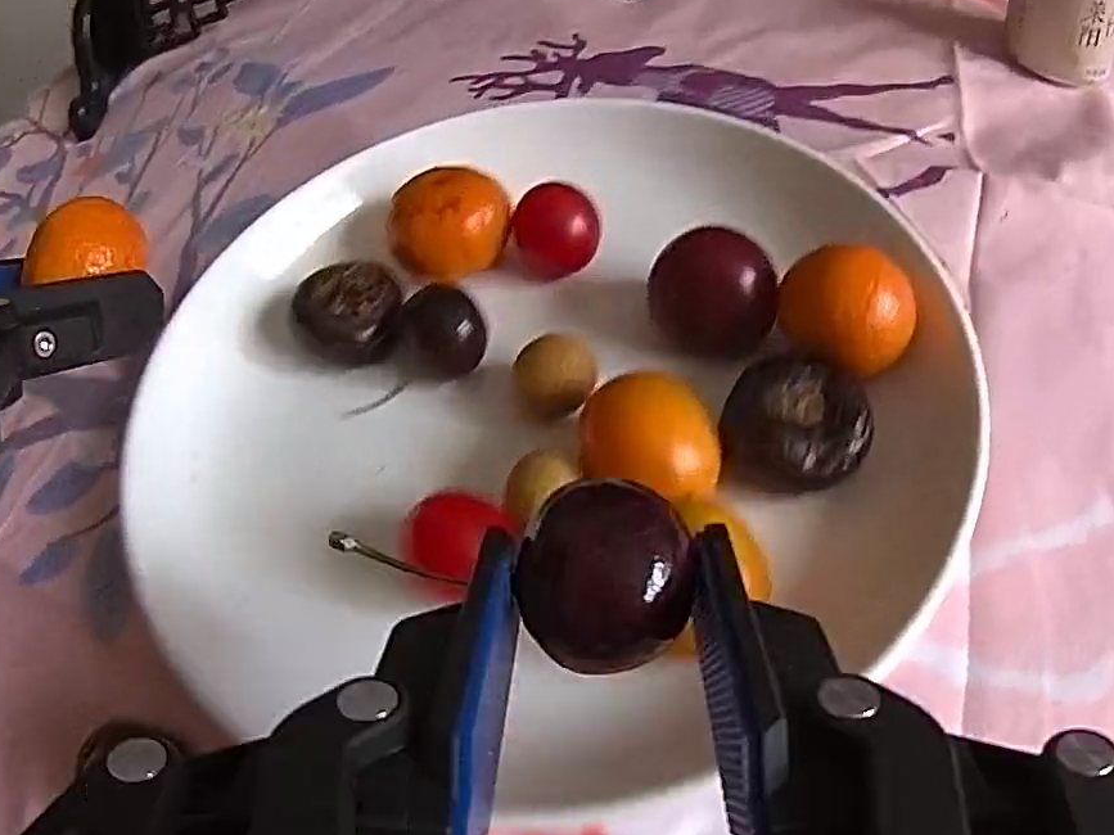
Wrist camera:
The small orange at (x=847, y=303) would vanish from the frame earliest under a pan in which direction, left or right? left
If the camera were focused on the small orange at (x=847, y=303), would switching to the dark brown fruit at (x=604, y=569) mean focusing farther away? no
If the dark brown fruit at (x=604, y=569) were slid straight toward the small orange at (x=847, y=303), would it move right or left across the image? right
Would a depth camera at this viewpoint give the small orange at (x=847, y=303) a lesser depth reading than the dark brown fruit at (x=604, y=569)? no
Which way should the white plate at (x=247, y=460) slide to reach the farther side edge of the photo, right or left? right
